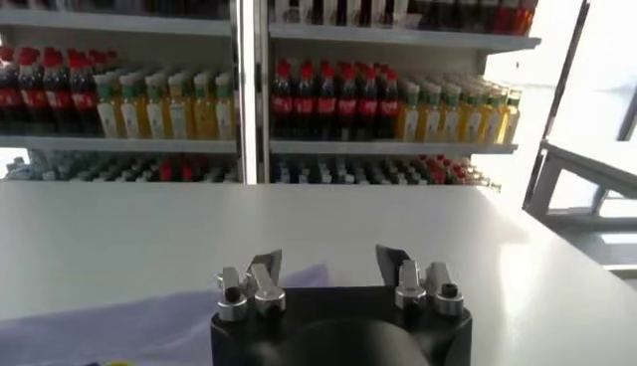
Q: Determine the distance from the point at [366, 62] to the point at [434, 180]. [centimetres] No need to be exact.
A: approximately 57 centimetres
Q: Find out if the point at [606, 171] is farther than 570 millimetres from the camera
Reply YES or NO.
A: YES
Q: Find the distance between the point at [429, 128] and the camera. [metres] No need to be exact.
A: approximately 1.15 metres
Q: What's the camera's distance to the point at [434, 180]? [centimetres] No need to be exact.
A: approximately 121 centimetres
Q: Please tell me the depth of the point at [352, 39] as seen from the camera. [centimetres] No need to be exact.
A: approximately 104 centimetres
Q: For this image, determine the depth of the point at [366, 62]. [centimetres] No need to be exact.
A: approximately 137 centimetres
